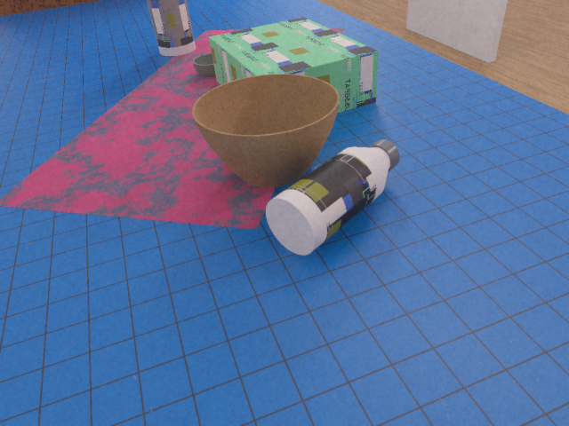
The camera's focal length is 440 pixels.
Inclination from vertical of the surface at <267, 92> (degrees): 18
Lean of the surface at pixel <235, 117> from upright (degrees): 25
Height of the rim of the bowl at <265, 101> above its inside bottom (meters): 0.072
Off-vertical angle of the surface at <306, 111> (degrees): 24
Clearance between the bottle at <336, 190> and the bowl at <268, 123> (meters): 0.020
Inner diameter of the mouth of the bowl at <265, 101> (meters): 0.137
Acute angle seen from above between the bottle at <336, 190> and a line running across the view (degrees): 47
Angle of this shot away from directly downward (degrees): 53
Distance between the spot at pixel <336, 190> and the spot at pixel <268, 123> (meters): 0.177
